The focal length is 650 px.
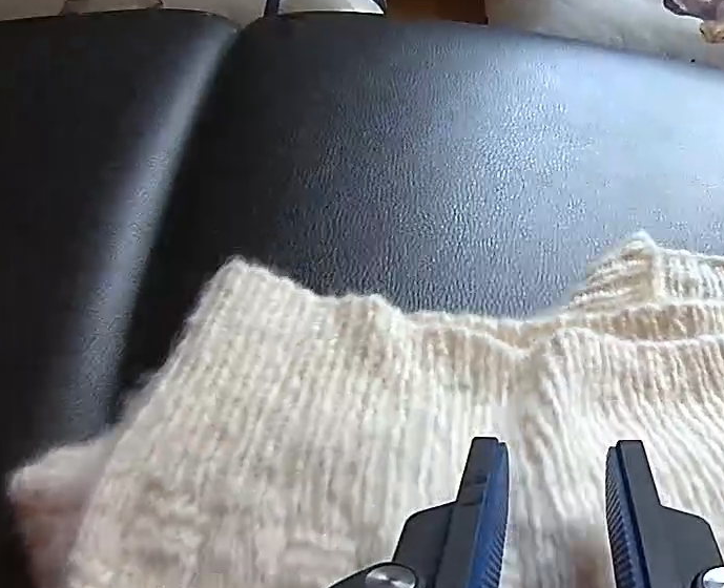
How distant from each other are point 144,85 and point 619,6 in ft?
1.762

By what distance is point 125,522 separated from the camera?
0.440 feet

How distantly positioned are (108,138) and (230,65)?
7.9cm

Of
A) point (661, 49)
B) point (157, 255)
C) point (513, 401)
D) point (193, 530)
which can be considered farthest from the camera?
point (661, 49)

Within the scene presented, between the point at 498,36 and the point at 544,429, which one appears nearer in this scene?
the point at 544,429

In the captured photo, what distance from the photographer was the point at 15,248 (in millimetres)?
234

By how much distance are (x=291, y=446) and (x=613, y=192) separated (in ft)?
0.634

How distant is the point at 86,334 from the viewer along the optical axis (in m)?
0.211

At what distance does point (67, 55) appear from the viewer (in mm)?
327

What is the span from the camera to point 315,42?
0.339 metres

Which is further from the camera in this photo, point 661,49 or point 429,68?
point 661,49

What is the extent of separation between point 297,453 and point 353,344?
1.49 inches

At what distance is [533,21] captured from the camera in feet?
2.059

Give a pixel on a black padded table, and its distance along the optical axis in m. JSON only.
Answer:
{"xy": [449, 170], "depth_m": 0.272}

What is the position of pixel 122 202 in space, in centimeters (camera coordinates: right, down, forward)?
(-10.1, -3.6, 25.3)

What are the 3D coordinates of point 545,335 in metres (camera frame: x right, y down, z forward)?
(0.052, 0.012, 0.179)

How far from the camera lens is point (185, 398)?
6.38 inches

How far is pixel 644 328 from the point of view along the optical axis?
181mm
